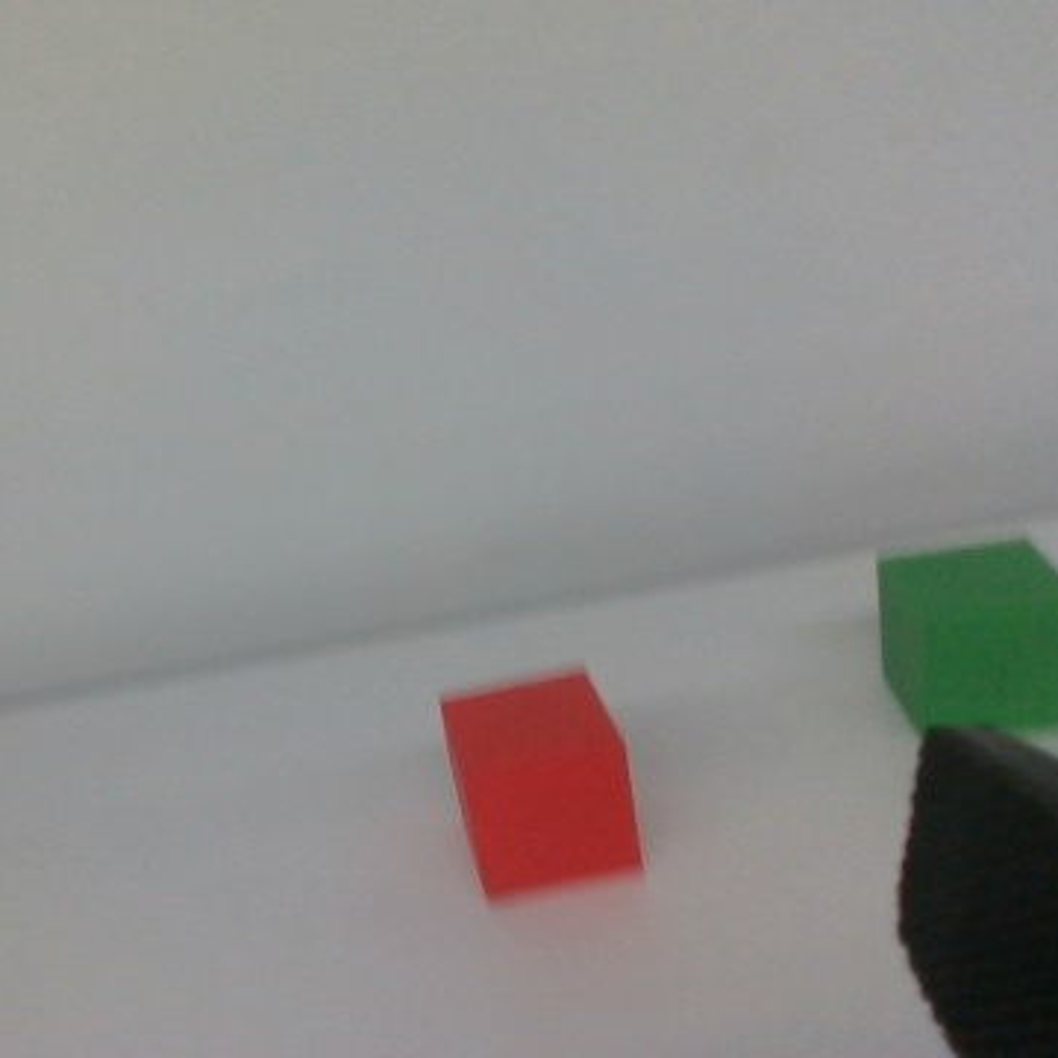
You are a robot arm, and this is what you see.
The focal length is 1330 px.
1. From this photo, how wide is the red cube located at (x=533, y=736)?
about 5.1 centimetres
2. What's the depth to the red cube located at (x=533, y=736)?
about 40.1 centimetres
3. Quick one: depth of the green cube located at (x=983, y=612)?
about 42.7 centimetres
